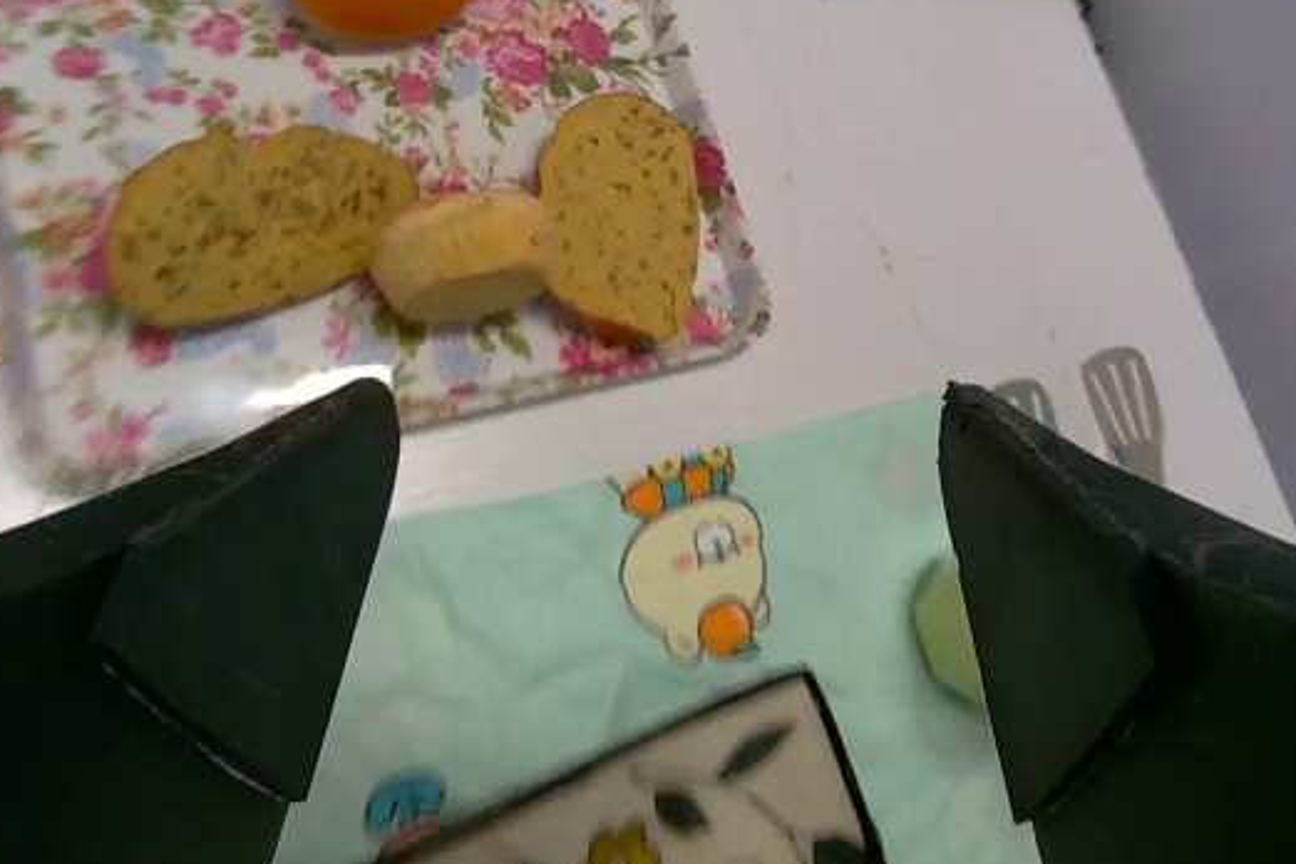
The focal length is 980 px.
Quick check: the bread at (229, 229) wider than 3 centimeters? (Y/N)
Y
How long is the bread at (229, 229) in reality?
It's about 10.6 centimeters long.
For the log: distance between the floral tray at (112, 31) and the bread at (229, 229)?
Best guess: 10.3 centimeters.
